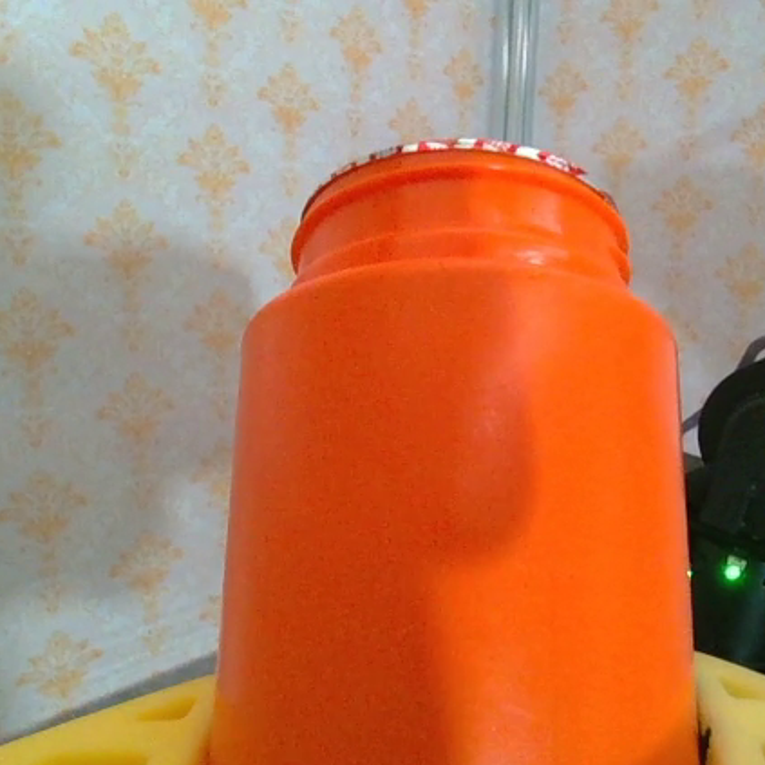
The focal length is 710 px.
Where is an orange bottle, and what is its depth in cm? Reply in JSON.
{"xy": [456, 650], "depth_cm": 5.8}
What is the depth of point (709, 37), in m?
0.64
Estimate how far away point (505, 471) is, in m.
0.06
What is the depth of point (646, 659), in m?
0.06
